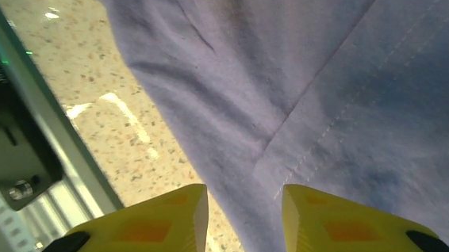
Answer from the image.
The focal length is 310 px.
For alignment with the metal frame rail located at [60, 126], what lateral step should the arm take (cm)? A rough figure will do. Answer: 12 centimeters to the left, approximately.
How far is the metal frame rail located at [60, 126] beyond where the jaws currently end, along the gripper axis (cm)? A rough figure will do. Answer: Estimated 10 centimeters.
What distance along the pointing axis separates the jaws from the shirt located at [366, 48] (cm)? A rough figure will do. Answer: 4 centimeters more.
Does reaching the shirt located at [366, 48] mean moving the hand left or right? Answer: I'm going with right.
